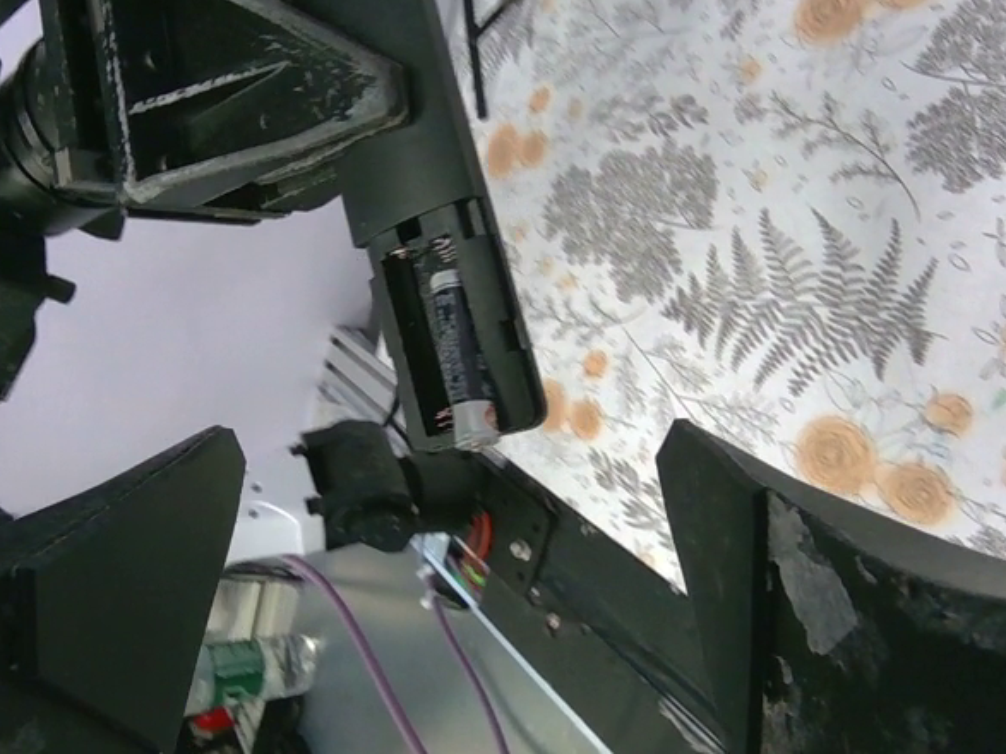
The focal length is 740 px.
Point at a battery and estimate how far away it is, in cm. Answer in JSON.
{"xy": [470, 412], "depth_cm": 17.2}
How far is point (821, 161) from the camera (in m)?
0.392
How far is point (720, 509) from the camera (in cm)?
11.8
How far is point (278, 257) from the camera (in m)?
0.790
